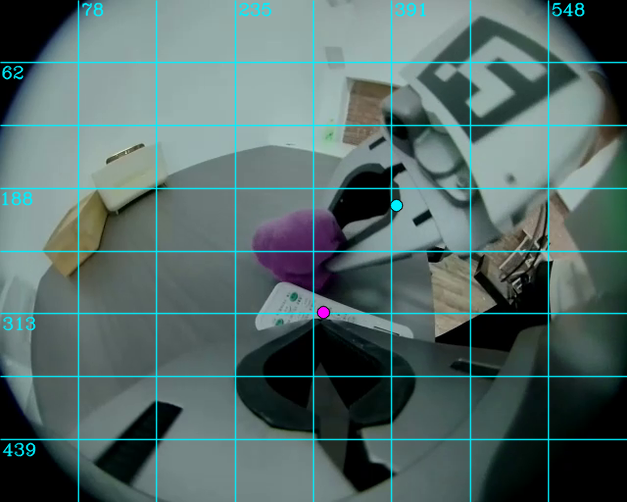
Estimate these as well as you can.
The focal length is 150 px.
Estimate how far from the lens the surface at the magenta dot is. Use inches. 4.4 inches
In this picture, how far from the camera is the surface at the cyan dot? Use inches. 4.0 inches
